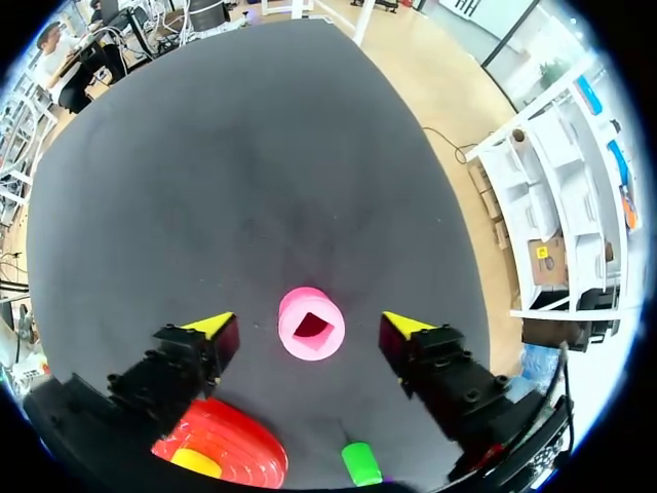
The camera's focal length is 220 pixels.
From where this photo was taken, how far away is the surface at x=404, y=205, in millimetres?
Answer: Close to 171 millimetres.
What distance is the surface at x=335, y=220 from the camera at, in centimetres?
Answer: Somewhere near 16.4 centimetres.
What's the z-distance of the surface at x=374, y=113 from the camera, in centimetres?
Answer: The surface at x=374, y=113 sits about 18.3 centimetres away.
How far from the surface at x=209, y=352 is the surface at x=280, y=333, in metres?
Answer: Straight line: 0.038 metres.
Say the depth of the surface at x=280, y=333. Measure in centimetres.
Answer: 10.1 centimetres, roughly.
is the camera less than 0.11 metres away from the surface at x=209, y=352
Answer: yep
